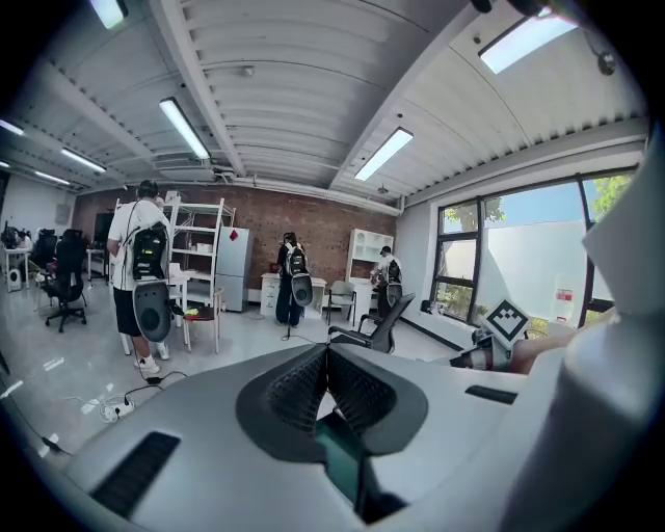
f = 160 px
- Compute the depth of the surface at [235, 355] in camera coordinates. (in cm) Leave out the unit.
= 140.6
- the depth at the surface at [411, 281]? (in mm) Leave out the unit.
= 3125
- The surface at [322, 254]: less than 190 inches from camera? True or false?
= True
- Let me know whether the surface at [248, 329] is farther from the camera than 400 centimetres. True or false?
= False
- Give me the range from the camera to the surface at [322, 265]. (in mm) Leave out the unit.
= 3426
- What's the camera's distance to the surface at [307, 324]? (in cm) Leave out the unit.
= 257.2
